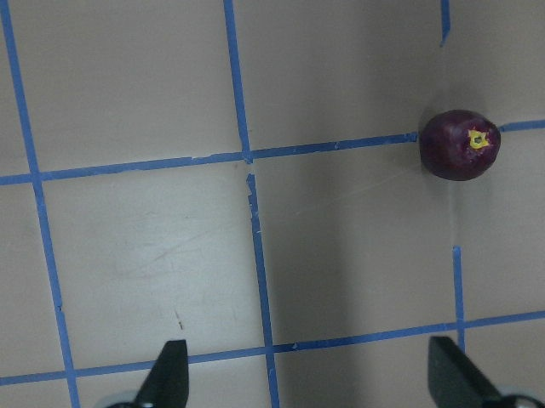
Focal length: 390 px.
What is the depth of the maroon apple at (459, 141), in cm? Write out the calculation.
Actual span ≈ 7.3 cm
Opposite edges: (459, 110), (459, 180)
Span in the image = 180 - 110 = 70 px
Distance = focal length * actual span / span in the image = 390 * 7.3 / 70 = 40.7 cm
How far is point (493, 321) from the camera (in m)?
0.49
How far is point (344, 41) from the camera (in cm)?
44.3
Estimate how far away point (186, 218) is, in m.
0.46
